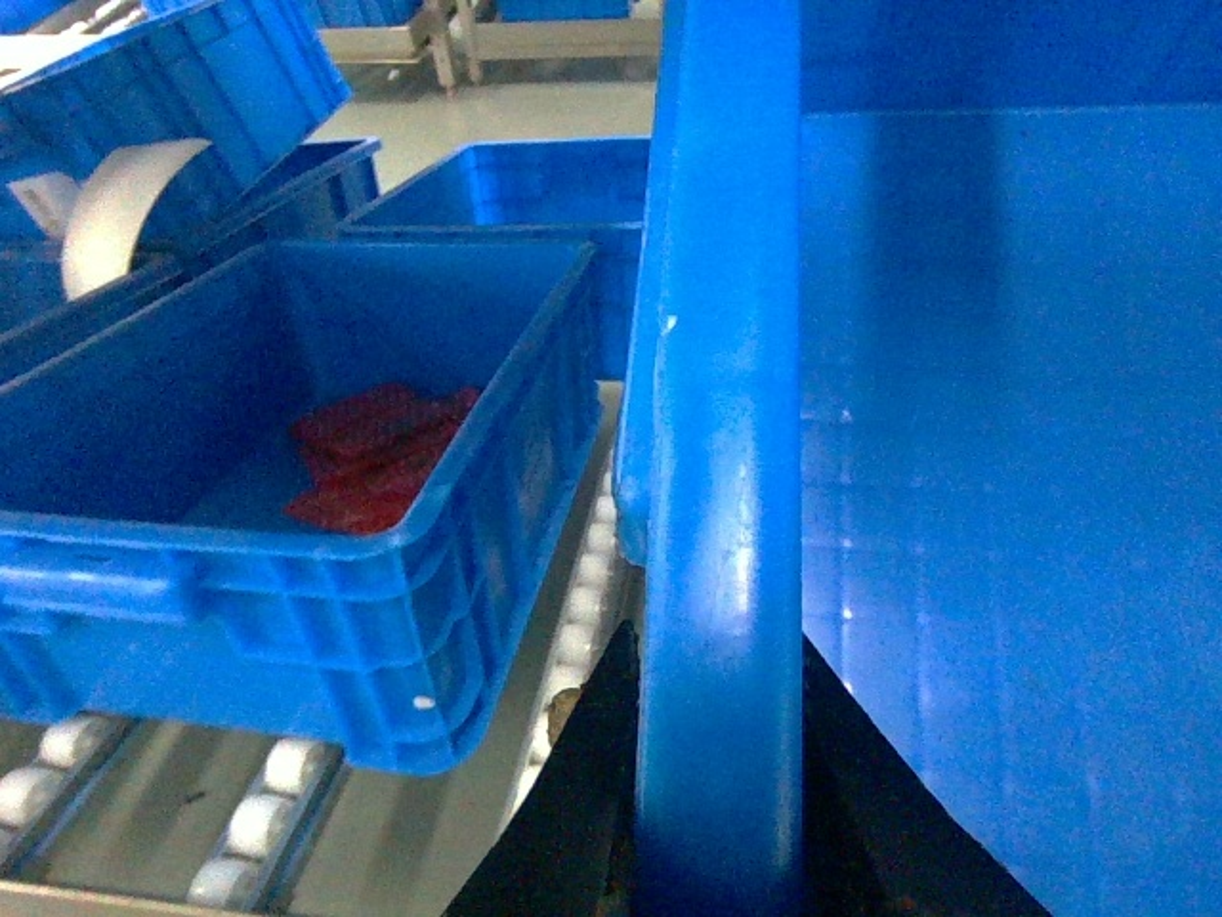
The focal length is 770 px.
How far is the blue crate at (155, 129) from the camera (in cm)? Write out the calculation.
True span ≈ 33.3 cm
Edge pixels: (66, 173), (321, 49)
Span in the image = √((321 − 66)² + (173 − 49)²) = 284 px
Depth = focal length × true span / span in the image = 770 × 33.3 / 284 = 90.3 cm
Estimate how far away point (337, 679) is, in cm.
36.4
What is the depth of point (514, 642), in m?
0.458
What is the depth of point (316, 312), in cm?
73.3
